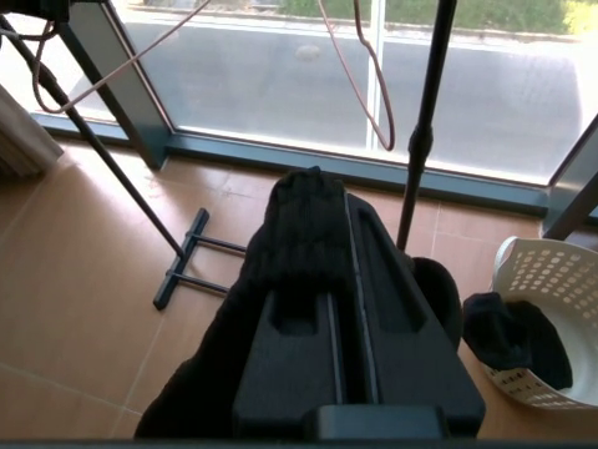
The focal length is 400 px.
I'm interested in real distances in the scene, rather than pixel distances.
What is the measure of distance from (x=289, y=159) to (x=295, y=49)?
0.454 metres

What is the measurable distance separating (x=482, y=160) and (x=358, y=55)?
568 millimetres

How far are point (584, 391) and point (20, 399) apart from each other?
1.658 meters

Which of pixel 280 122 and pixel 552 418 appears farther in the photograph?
pixel 280 122

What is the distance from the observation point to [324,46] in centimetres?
115.4

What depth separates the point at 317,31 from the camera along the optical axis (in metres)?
1.118

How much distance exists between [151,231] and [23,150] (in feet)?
2.280

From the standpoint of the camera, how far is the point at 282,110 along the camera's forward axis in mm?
1438

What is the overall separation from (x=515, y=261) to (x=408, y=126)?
55.8 centimetres

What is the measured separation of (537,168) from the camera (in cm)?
132.3

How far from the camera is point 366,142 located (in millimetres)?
1454

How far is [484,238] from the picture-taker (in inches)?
53.60

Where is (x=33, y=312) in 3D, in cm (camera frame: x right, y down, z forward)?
(-92.9, 30.7, 139.1)

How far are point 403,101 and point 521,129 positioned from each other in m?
0.362

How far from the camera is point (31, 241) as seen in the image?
5.077 ft

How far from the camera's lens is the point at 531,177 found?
4.471 feet

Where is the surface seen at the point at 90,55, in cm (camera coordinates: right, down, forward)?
(-64.7, -52.4, 123.6)

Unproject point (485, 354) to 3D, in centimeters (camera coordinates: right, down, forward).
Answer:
(42.0, 29.4, 89.8)

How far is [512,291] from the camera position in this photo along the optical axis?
1.162 meters

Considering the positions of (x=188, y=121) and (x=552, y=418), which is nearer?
(x=552, y=418)
